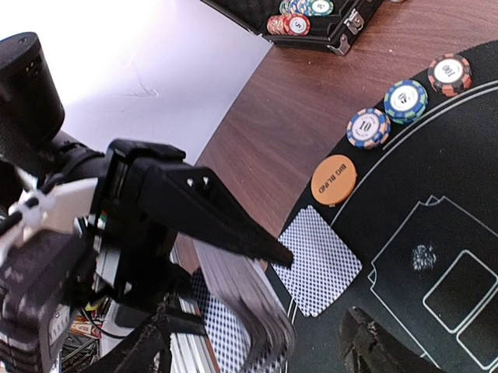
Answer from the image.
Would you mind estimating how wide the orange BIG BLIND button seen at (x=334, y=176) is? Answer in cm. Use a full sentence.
The span of the orange BIG BLIND button seen at (x=334, y=176) from edge to edge is 4.8 cm.

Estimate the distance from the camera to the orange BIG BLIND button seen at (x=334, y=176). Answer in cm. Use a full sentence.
The orange BIG BLIND button seen at (x=334, y=176) has a depth from the camera of 23.3 cm.

